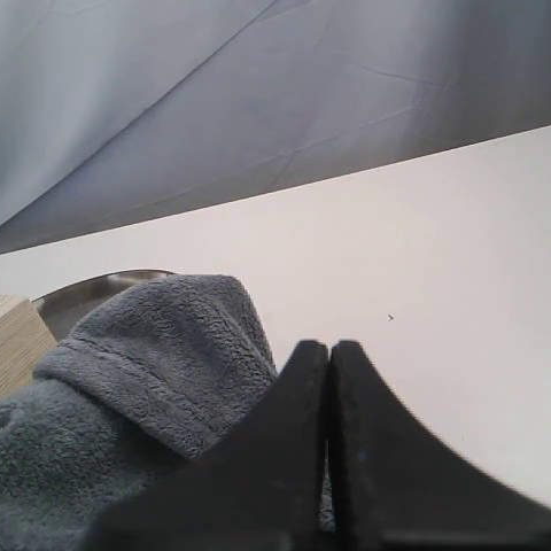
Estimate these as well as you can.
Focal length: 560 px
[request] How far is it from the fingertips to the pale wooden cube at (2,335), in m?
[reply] The fingertips are 0.276 metres from the pale wooden cube at (2,335).
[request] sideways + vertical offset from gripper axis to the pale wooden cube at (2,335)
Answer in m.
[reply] The in-plane displacement from the gripper axis to the pale wooden cube at (2,335) amounts to 0.181 metres left and 0.085 metres down.
